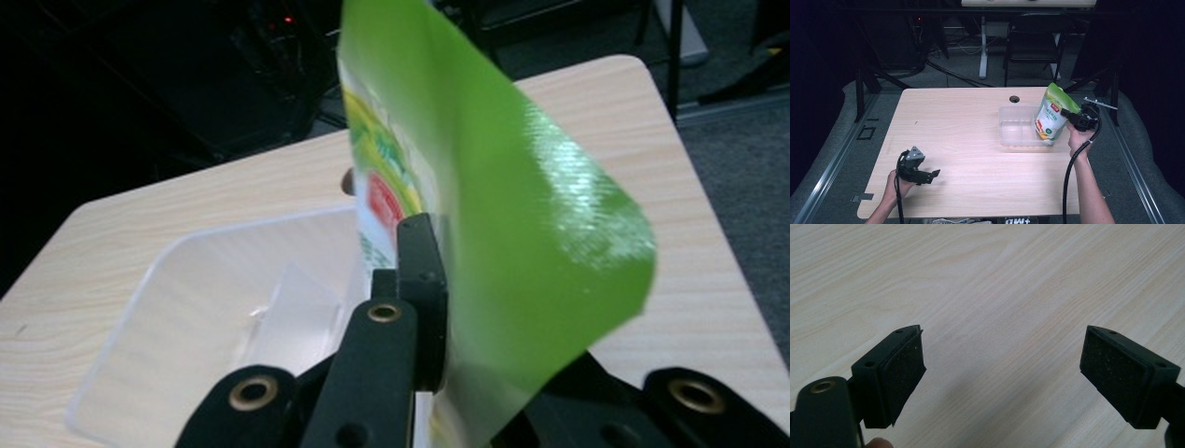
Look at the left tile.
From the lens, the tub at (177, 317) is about 0.287 m away.
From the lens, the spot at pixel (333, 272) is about 0.288 m away.
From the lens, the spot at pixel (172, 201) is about 0.530 m away.
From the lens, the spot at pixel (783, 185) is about 0.826 m away.
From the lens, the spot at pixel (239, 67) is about 1.475 m away.
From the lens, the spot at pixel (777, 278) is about 0.734 m away.
